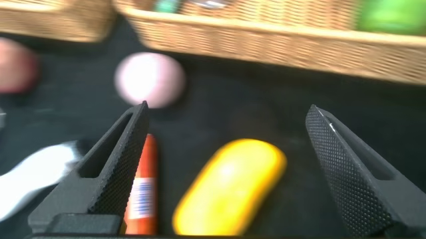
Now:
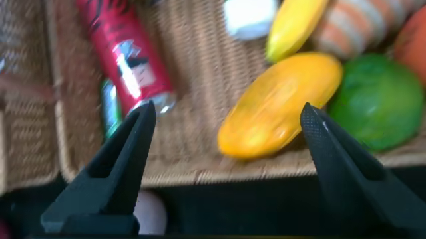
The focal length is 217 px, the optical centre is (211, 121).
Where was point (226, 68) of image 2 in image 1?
out of view
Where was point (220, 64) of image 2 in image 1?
out of view
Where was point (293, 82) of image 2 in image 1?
out of view
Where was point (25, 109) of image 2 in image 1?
out of view
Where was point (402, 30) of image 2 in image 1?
out of view
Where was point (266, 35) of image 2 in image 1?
out of view
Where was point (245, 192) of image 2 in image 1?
[257, 86]
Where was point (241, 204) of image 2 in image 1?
[250, 95]
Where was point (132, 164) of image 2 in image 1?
on the gripper
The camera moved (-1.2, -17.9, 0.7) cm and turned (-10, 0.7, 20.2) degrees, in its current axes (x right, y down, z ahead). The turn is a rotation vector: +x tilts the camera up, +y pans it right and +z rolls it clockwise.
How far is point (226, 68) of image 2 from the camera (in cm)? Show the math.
Match in image 1: out of view, so can't triangulate
Estimated depth ≈ 24.2 cm
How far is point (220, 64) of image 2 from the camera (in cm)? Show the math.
Match in image 1: out of view, so can't triangulate
Estimated depth ≈ 24.3 cm
